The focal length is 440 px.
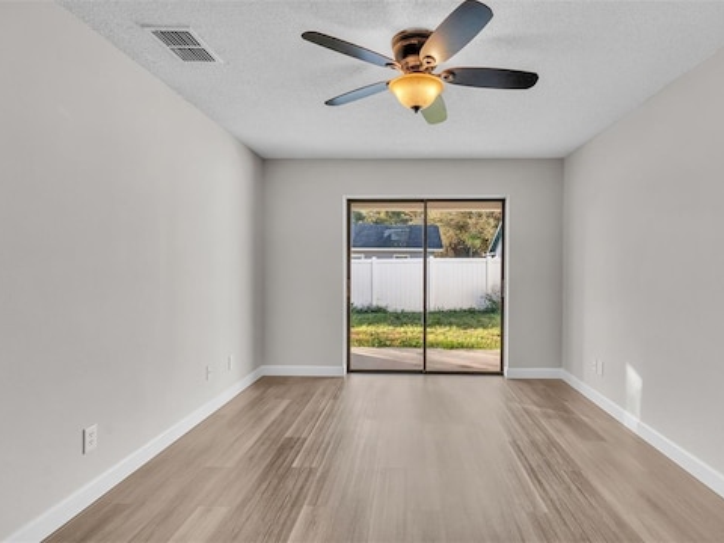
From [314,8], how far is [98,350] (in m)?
2.04

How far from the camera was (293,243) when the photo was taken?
499cm

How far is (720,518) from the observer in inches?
77.0

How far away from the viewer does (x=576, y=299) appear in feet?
14.0

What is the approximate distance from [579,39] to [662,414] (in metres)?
2.37

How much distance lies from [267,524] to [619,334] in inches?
113

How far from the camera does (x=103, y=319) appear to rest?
2468 millimetres

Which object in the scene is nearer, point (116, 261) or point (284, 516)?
point (284, 516)

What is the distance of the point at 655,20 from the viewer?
202 centimetres

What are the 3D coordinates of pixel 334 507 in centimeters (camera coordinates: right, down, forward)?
(-13, 117, 219)

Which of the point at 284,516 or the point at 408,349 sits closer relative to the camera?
the point at 284,516

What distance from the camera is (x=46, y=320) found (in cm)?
211

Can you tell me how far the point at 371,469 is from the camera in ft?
8.47

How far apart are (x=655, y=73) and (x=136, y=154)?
3.20 m

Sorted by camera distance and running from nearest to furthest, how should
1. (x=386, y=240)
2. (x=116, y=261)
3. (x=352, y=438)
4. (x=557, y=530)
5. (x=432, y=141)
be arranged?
(x=557, y=530) < (x=116, y=261) < (x=352, y=438) < (x=432, y=141) < (x=386, y=240)

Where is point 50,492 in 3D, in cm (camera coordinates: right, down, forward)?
(-140, 100, 212)

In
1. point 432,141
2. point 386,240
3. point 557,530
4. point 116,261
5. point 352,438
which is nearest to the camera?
point 557,530

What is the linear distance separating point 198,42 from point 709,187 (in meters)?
2.94

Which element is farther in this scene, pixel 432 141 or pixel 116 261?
pixel 432 141

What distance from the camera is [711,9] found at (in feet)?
6.27

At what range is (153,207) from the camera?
116 inches

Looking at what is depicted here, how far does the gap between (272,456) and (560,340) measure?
3330 millimetres

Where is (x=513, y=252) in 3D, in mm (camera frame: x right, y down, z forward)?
(1683, -208, 4705)
